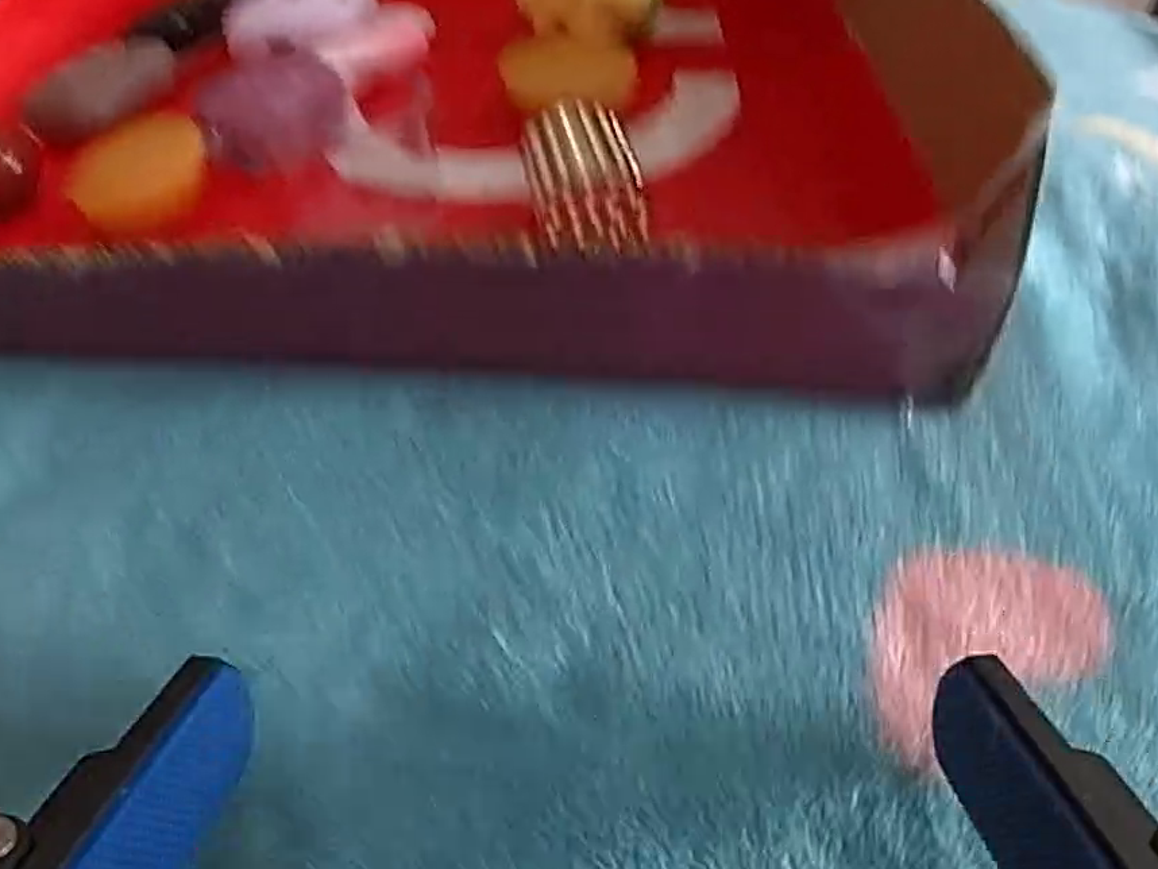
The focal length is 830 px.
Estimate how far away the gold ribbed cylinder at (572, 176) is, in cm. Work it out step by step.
Actual size ~ 2.3 cm
Opposite edges: (530, 187), (639, 161)
Apparent size = sqrt((639 - 530)**2 + (187 - 161)**2) = 112 px
Depth = focal length * actual size / apparent size = 830 * 2.3 / 112 = 17.0 cm
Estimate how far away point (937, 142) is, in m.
0.15
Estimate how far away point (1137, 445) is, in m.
0.15
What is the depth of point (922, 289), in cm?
12.0
